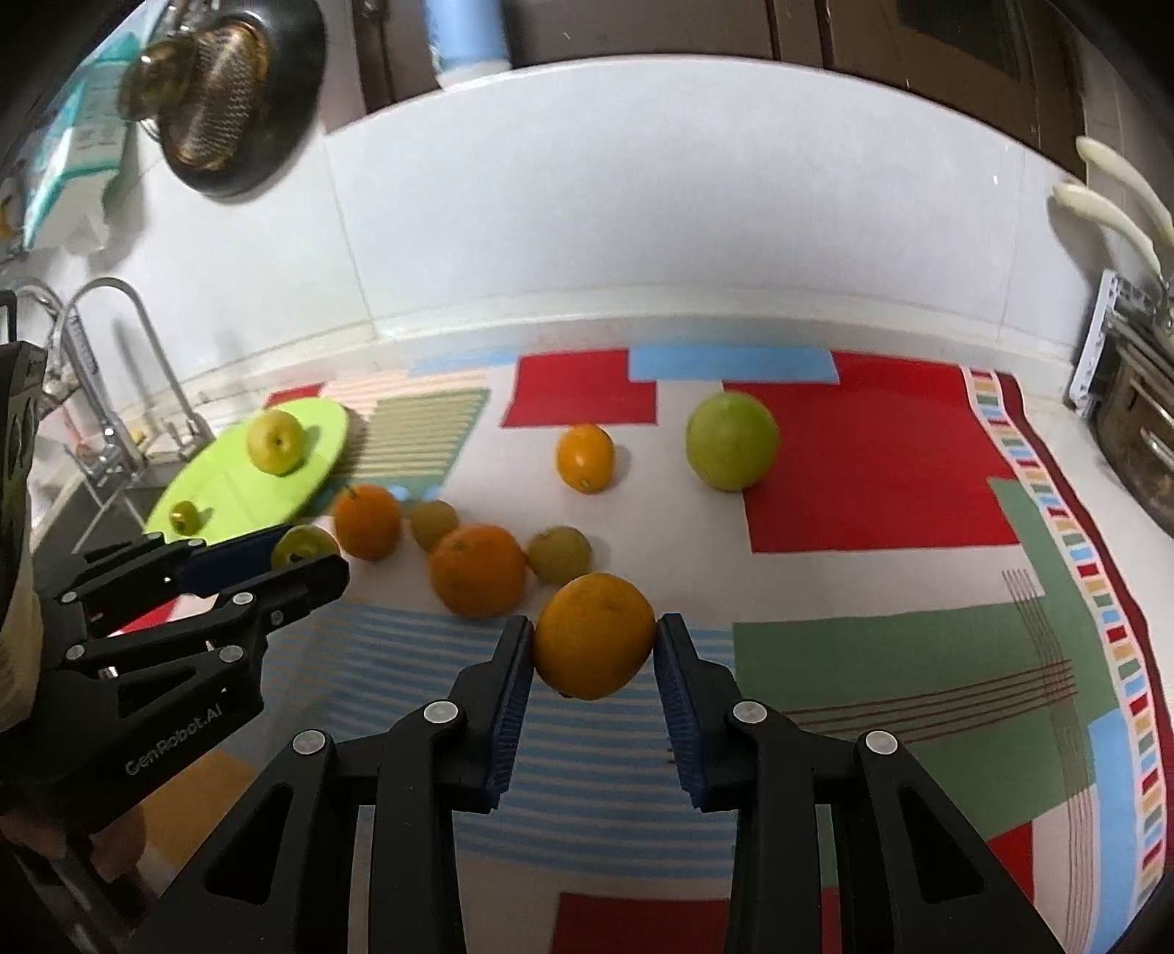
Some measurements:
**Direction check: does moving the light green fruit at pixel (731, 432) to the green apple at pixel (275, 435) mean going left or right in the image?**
Left

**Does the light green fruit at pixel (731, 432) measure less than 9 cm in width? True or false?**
True

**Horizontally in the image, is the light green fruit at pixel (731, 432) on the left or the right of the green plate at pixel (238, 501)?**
Right

